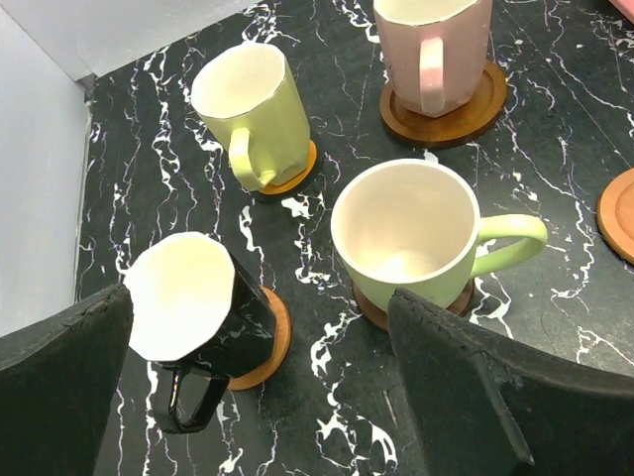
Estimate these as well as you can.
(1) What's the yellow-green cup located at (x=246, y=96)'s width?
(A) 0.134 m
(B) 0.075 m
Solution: (B) 0.075 m
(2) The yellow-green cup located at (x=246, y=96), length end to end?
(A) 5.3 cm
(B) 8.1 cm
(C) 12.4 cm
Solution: (C) 12.4 cm
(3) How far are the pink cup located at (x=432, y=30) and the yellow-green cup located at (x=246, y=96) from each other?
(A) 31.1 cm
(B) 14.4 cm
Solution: (B) 14.4 cm
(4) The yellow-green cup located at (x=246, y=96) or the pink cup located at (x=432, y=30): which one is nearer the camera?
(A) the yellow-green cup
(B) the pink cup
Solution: (B) the pink cup
